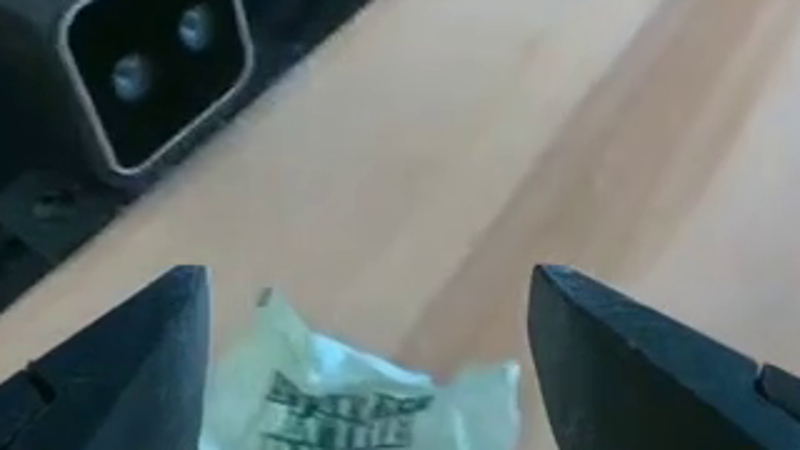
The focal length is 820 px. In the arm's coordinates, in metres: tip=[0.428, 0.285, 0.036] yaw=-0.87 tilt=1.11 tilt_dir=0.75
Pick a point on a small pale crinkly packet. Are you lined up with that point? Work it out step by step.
Small pale crinkly packet: pixel (361, 441)
Where the gripper would land if it went straight down: (394, 431)
Offset right in the picture ≈ -0.006 m
Offset up in the picture ≈ -0.001 m
Picture right, in the arm's axes = (cos(yaw), sin(yaw)) = (cos(-0.87), sin(-0.87)) = (0.645, -0.764)
Picture up, in the arm's axes = (-sin(yaw), cos(yaw)) = (0.764, 0.645)
Move = offset right × picture right + offset up × picture up = -0.006 × (0.645, -0.764) + (-0.001) × (0.764, 0.645) = (-0.005, 0.004) m
Goal = tip + move = (0.428, 0.285) + (-0.005, 0.004) = (0.423, 0.289) m
Length of the move = √((-0.005)² + 0.004²) = 0.006 m
Lined up (within 0.02 m)? 0.006 < 0.02, so yes
